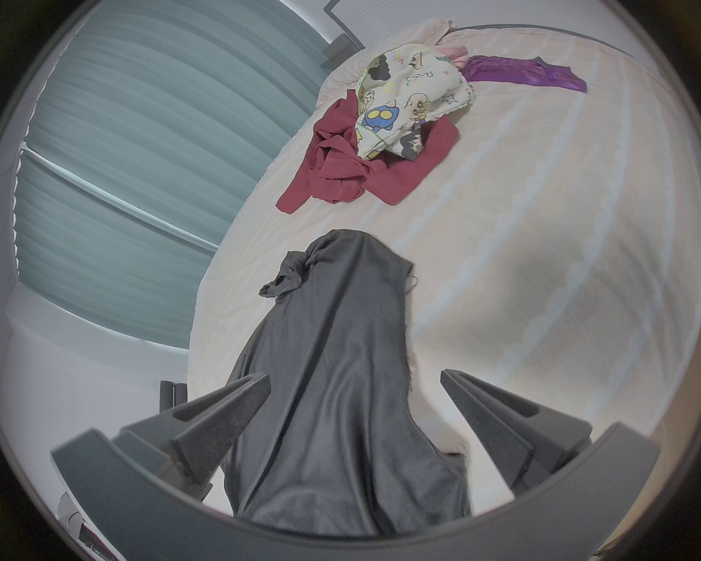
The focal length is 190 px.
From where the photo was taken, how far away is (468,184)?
175 mm

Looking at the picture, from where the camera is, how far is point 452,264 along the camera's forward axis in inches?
6.50

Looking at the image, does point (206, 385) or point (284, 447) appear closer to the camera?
point (284, 447)

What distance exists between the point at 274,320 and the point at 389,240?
234mm

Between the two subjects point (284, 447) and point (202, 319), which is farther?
point (202, 319)

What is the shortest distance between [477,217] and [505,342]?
0.120 m

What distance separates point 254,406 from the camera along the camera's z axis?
72 mm

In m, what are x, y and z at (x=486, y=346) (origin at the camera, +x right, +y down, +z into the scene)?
(0.109, 0.052, 0.125)

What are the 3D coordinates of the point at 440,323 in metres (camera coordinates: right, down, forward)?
(0.080, 0.038, 0.156)

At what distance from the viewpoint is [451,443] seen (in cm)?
11.1

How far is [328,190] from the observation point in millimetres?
303

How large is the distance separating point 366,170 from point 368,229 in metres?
0.083

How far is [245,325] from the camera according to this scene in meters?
0.408

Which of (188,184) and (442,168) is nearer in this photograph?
(442,168)

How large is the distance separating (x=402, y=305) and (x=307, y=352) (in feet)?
0.442

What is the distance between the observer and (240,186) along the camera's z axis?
1219mm

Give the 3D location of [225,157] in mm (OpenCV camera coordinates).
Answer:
(-878, -871, 1037)

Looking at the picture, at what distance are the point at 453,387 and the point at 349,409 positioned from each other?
13.8 cm

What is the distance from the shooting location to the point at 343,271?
23.6 centimetres

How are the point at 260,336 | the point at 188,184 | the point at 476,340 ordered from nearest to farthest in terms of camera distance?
the point at 476,340 < the point at 260,336 < the point at 188,184

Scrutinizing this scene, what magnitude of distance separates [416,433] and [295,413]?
0.165m

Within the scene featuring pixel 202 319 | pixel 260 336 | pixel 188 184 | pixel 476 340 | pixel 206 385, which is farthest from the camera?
pixel 188 184

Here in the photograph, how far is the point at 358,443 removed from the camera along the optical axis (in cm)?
15.3
